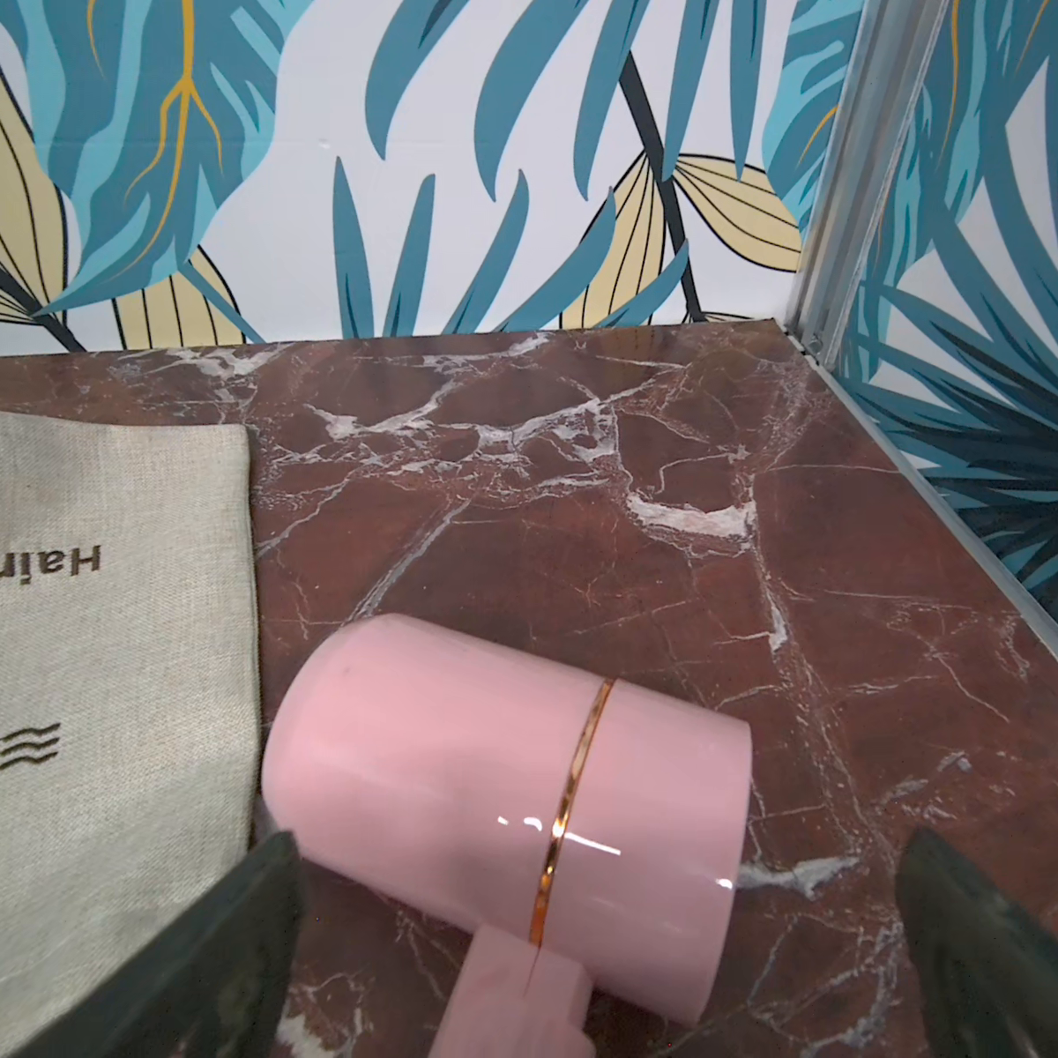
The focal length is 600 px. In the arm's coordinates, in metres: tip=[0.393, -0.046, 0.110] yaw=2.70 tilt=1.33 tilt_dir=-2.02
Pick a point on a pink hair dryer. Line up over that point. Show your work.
Pink hair dryer: at (526, 795)
Spot straight below the gripper: (589, 960)
Offset right in the image ≈ -0.016 m
Offset up in the image ≈ 0.025 m
Image right, in the arm's axes = (cos(yaw), sin(yaw)) = (cos(2.70), sin(2.70)) = (-0.904, 0.427)
Image up, in the arm's axes = (-sin(yaw), cos(yaw)) = (-0.427, -0.904)
Move = offset right × image right + offset up × image up = -0.016 × (-0.904, 0.427) + 0.025 × (-0.427, -0.904) = (0.004, -0.029) m
Goal = tip + move = (0.393, -0.046) + (0.004, -0.029) = (0.397, -0.075) m
Distance to move = √(0.004² + (-0.029)²) = 0.029 m
Lined up to begin with (within 0.02 m)? 0.029 ≥ 0.02, so no
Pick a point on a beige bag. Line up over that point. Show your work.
Beige bag: at (15, 670)
Spot straight below the gripper: (589, 960)
Offset right in the image ≈ -0.214 m
Offset up in the image ≈ 0.092 m
Image right, in the arm's axes = (cos(yaw), sin(yaw)) = (cos(2.70), sin(2.70)) = (-0.904, 0.427)
Image up, in the arm's axes = (-sin(yaw), cos(yaw)) = (-0.427, -0.904)
Move = offset right × image right + offset up × image up = -0.214 × (-0.904, 0.427) + 0.092 × (-0.427, -0.904) = (0.154, -0.175) m
Goal = tip + move = (0.393, -0.046) + (0.154, -0.175) = (0.547, -0.221) m
Distance to move = √(0.154² + (-0.175)²) = 0.233 m
Lined up to begin with (within 0.02 m)? 0.233 ≥ 0.02, so no
